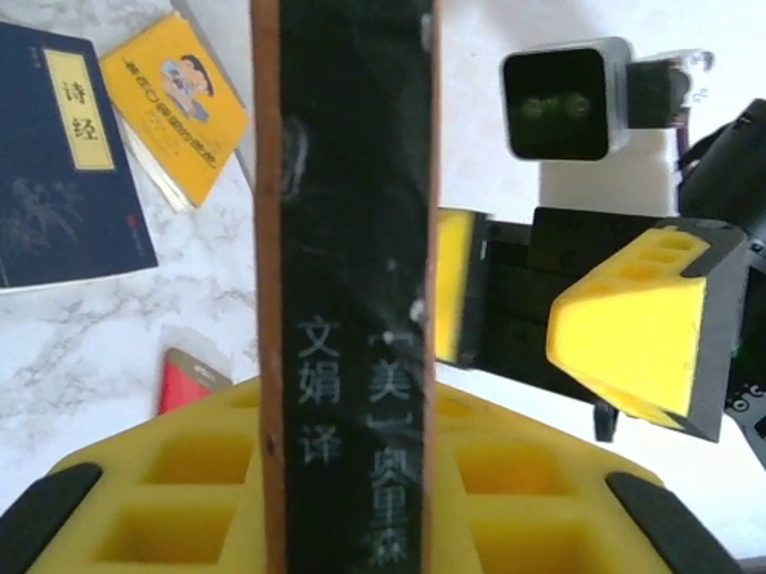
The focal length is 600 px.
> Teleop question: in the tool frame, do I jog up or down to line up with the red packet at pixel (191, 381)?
down
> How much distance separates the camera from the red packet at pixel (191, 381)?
approx. 45.3 cm
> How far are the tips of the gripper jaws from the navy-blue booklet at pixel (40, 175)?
approx. 35.7 cm
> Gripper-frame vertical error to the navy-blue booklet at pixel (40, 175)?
down 9.4 cm
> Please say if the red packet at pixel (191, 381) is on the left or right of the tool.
left
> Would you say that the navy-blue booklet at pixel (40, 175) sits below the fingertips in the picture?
no
